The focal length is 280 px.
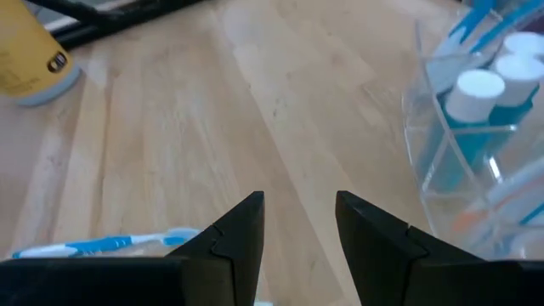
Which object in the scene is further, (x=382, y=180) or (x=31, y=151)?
(x=31, y=151)

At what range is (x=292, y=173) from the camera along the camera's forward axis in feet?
0.827

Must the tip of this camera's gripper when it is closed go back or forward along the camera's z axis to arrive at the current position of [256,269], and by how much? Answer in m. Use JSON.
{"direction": "back", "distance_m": 0.023}

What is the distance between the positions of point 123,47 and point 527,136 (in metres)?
0.569

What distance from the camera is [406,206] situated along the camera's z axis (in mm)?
212

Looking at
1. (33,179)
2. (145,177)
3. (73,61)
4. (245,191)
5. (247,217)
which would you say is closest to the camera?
(247,217)

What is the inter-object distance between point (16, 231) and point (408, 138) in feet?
1.306

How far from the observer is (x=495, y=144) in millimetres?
173

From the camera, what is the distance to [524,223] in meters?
0.145

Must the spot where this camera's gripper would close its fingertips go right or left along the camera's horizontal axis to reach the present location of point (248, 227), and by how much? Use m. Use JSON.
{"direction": "left", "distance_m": 0.017}

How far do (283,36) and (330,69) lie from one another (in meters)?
0.106

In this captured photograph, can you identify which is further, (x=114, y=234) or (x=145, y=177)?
(x=145, y=177)

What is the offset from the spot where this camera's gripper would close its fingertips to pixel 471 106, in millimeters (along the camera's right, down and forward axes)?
(98, -44, 40)

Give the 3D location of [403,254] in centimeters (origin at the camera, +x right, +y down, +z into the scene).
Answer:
(2.9, 2.2, 6.1)

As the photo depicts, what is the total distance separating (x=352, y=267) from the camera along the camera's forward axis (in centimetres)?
9.0

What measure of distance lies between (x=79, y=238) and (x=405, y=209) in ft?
0.960

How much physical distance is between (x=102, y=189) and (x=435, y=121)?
0.313m

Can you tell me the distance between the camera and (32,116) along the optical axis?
0.407 m

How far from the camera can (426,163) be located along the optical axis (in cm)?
20.5

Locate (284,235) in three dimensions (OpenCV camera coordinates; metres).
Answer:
(0.009, 0.065, 0.219)

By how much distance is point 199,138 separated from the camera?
0.306m

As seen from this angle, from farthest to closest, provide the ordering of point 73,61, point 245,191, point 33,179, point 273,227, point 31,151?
point 73,61 > point 31,151 > point 33,179 > point 245,191 > point 273,227

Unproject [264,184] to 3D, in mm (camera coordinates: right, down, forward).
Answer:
(-8, 28, 252)

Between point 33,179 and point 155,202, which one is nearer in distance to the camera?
point 155,202

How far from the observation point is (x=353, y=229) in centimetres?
8.8

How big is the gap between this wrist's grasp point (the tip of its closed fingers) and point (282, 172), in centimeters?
14.6

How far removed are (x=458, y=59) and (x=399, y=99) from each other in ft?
0.253
